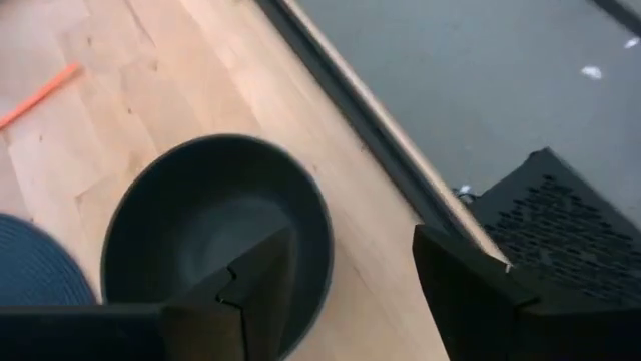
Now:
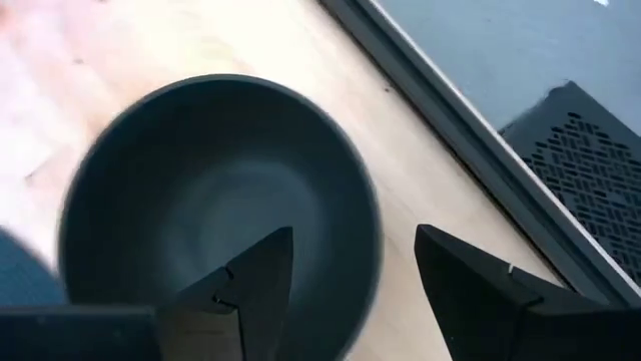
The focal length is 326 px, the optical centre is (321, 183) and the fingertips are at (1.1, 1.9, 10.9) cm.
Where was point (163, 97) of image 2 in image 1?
[184, 150]
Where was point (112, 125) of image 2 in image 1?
[147, 169]
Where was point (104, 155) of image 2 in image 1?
[140, 190]
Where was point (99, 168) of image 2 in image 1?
[136, 199]
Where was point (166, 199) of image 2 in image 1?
[184, 223]
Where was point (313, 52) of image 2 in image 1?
[308, 117]
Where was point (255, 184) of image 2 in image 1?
[253, 216]
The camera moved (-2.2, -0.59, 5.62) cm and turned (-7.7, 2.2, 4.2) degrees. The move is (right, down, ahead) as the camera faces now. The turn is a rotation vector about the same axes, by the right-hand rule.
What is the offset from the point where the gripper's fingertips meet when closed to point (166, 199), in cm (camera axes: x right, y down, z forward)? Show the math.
Match in image 1: (184, 223)
Lens distortion: small
Without the rotation = (184, 223) rotated by (7.7, -2.2, -4.2) degrees = (172, 190)
Shift in y = 190 - 199 = -9 px, too small to triangulate
Depth ~ 18.2 cm
Right of the camera = (x - centre x) * depth / focal length = (166 - 321) * 18.2 / 326 = -8.7 cm
Down from the camera = (y - centre y) * depth / focal length = (199 - 183) * 18.2 / 326 = 0.9 cm
From the fingertips = (right, down, depth) - fingertips = (-8.7, 0.9, 18.2) - (1.1, 1.9, 10.9) = (-9.8, -1.0, 7.3) cm
Is that point where the fingertips would close? no
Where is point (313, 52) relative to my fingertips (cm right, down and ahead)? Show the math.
Match in image 1: (308, 117)
Lens distortion: small
Without the rotation = (308, 117) rotated by (7.7, -2.2, -4.2) degrees = (288, 71)
Shift in x = 288 - 313 = -25 px
Pixels from centre = 288 - 321 = -33 px
Depth = (focal length * move right - pixels from centre * move ahead) / shift = (326 * (-2.2) - (-33) * 5.62) / (-25) = (-717.2 - (-185.46)) / (-25) = -531.74 / (-25) = 21.3 cm
Right of the camera = (x - centre x) * depth / focal length = (313 - 321) * 21.3 / 326 = -0.5 cm
Down from the camera = (y - centre y) * depth / focal length = (52 - 183) * 21.3 / 326 = -8.6 cm
From the fingertips = (right, down, depth) - fingertips = (-0.5, -8.6, 21.3) - (1.1, 1.9, 10.9) = (-1.6, -10.5, 10.4) cm
Is that point where the fingertips would close? no
